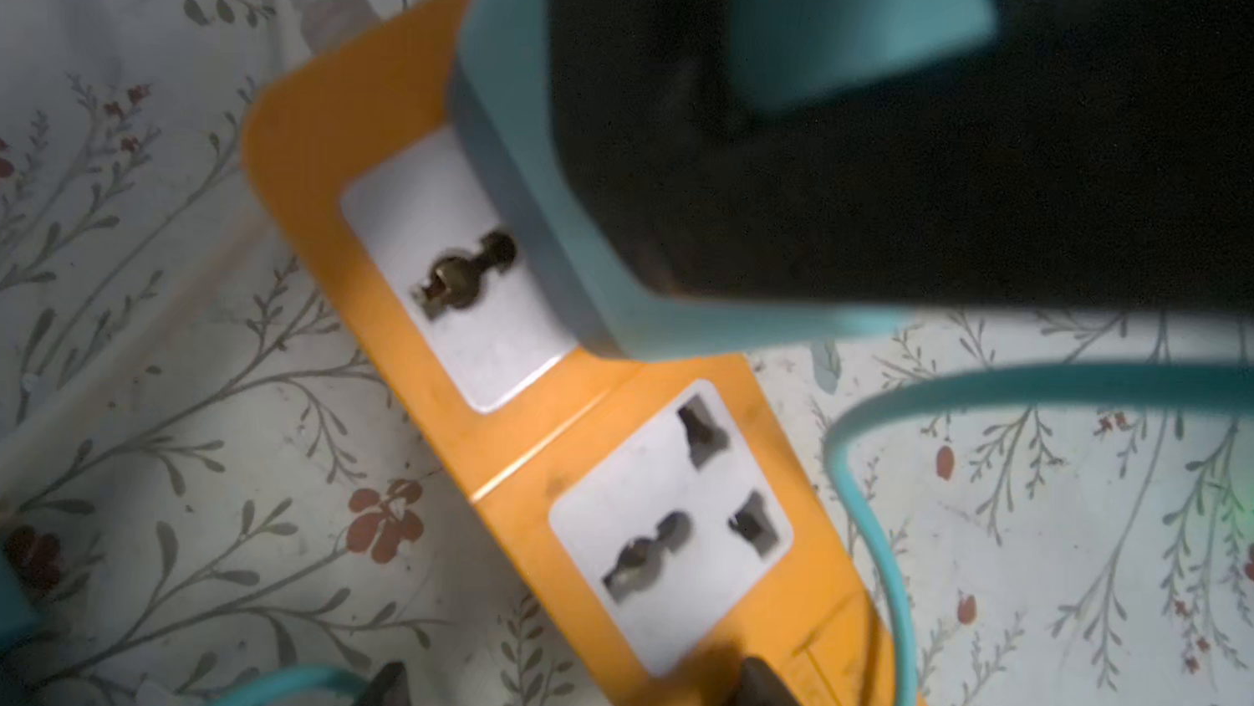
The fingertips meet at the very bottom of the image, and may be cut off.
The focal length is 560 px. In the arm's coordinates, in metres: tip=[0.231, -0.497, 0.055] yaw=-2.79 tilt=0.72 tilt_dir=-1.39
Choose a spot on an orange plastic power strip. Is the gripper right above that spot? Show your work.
Orange plastic power strip: at (827, 665)
Spot straight below the gripper: (545, 640)
Error right in the image ≈ 0.048 m
Error up in the image ≈ 0.001 m
Image right, in the arm's axes = (cos(yaw), sin(yaw)) = (cos(-2.79), sin(-2.79)) = (-0.939, -0.344)
Image up, in the arm's axes = (-sin(yaw), cos(yaw)) = (0.344, -0.939)
Move = error right × image right + error up × image up = 0.048 × (-0.939, -0.344) + 0.001 × (0.344, -0.939) = (-0.045, -0.017) m
Target = tip + move = (0.231, -0.497) + (-0.045, -0.017) = (0.186, -0.514) m
Distance to move = √((-0.045)² + (-0.017)²) = 0.048 m
Lined up (within 0.02 m)? 0.048 ≥ 0.02, so no
